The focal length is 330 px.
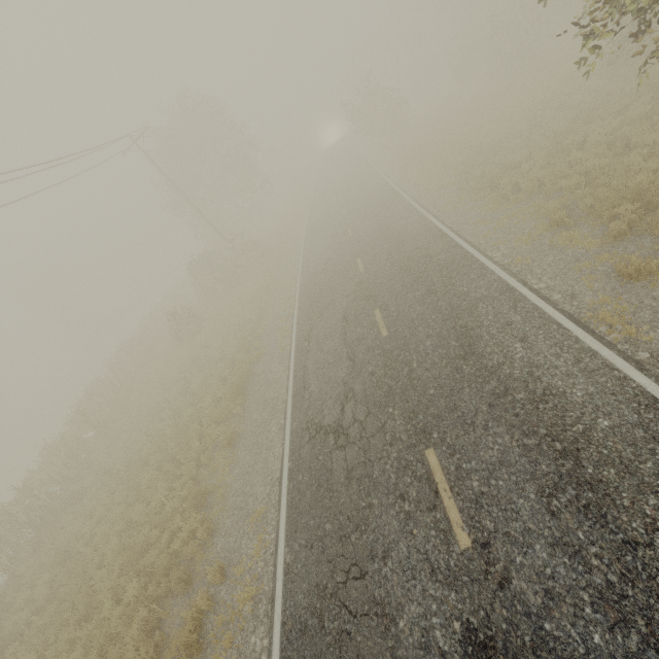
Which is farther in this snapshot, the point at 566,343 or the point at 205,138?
the point at 205,138

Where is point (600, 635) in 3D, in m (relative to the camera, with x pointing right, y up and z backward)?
(3.01, -3.39, -3.65)

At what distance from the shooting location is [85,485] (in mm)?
14398

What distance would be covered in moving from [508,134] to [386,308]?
13513 mm

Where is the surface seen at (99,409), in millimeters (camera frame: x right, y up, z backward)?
(-13892, -4817, -19891)

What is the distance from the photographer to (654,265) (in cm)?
666

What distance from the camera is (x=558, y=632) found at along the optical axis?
3834mm

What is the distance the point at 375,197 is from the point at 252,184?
17.1 m

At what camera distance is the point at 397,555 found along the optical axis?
5.38 meters

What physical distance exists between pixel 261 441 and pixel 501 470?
688cm

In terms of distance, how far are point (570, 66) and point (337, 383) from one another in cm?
2285

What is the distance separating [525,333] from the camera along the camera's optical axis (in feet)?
23.7

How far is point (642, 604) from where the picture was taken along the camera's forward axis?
144 inches

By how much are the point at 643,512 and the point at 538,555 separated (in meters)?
1.40

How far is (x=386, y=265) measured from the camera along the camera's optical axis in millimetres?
13320

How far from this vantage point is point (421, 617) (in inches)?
183

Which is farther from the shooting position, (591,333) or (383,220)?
(383,220)

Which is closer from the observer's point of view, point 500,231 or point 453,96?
point 500,231

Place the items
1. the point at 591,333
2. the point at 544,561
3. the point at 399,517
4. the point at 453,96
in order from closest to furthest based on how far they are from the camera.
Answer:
1. the point at 544,561
2. the point at 399,517
3. the point at 591,333
4. the point at 453,96

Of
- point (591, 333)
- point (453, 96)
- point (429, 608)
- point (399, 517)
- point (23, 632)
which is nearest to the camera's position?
point (429, 608)
